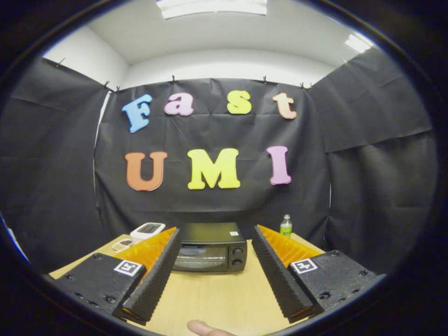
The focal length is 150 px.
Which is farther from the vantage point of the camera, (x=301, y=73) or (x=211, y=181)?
(x=301, y=73)

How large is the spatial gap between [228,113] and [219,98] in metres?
0.185

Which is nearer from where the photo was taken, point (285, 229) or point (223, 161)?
point (285, 229)

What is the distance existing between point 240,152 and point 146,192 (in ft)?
2.416

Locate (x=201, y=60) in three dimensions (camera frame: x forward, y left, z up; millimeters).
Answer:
(1344, 243, 1444)

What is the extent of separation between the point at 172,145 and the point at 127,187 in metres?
0.483

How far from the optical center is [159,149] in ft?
3.419

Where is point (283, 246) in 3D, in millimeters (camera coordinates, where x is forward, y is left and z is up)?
(99, -48, -70)

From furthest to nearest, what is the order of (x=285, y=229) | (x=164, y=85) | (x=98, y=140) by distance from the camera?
1. (x=164, y=85)
2. (x=98, y=140)
3. (x=285, y=229)

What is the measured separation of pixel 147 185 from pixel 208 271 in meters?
0.760

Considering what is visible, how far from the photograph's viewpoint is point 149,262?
0.076 metres

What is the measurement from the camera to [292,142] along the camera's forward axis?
1101mm

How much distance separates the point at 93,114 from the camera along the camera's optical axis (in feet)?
3.015

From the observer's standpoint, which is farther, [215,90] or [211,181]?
[215,90]

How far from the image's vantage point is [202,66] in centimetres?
131.4

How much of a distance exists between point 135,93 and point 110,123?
0.443 m

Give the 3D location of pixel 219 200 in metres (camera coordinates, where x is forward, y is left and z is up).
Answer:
(0.966, 0.027, -0.236)

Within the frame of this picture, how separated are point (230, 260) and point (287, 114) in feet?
4.251

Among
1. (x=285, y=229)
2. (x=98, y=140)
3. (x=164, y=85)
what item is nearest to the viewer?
(x=285, y=229)

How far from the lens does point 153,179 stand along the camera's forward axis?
3.182 ft

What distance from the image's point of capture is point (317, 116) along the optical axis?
1.176 metres

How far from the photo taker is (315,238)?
919 mm

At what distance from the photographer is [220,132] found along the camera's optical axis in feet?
3.667
